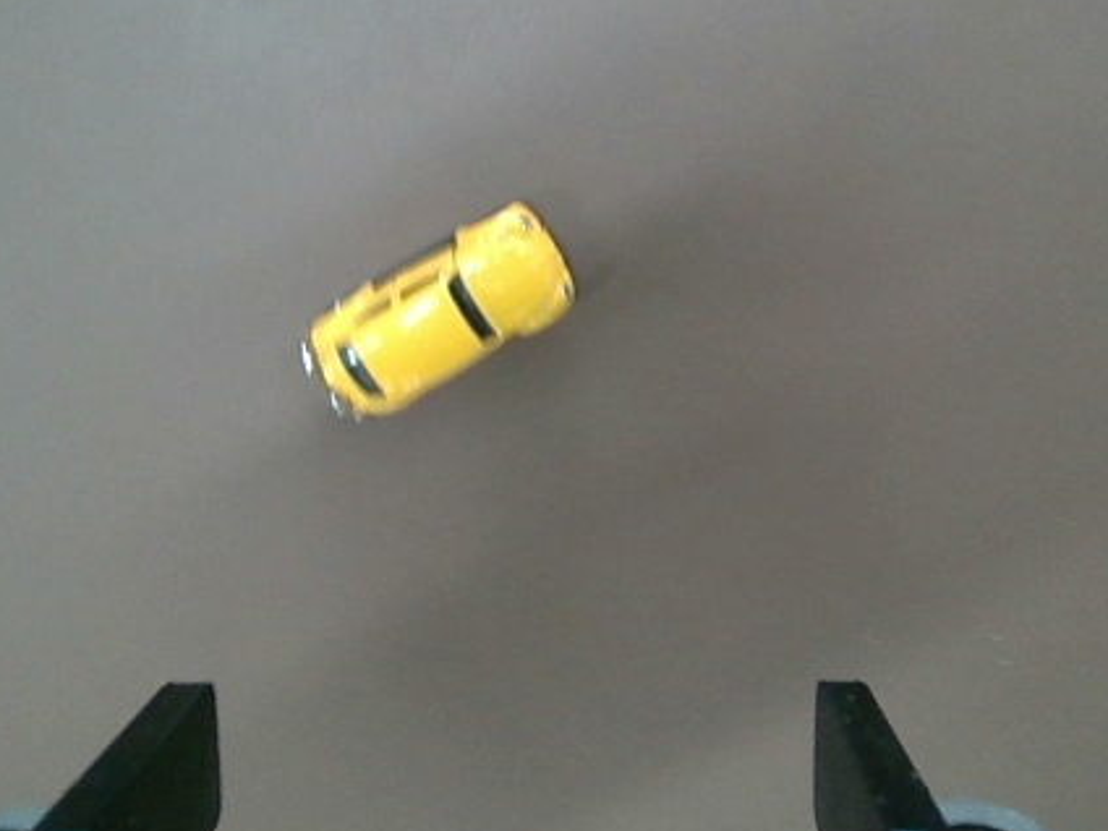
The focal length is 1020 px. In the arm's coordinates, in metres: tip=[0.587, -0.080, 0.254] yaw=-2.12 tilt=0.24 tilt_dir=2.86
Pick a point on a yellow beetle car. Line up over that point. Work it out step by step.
Yellow beetle car: at (489, 286)
Where the gripper would land: (513, 292)
Error right in the picture ~ -0.009 m
Error up in the picture ~ 0.003 m
Picture right, in the arm's axes = (cos(yaw), sin(yaw)) = (cos(-2.12), sin(-2.12)) = (-0.522, -0.853)
Picture up, in the arm's axes = (-sin(yaw), cos(yaw)) = (0.853, -0.522)
Move = error right * picture right + error up * picture up = -0.009 * (-0.522, -0.853) + 0.003 * (0.853, -0.522) = (0.007, 0.006) m
New position = tip + move = (0.587, -0.080) + (0.007, 0.006) = (0.594, -0.074) m
Length of the move = sqrt(0.007**2 + 0.006**2) = 0.009 m
Lined up already (within 0.02 m)? 0.009 < 0.02, so yes
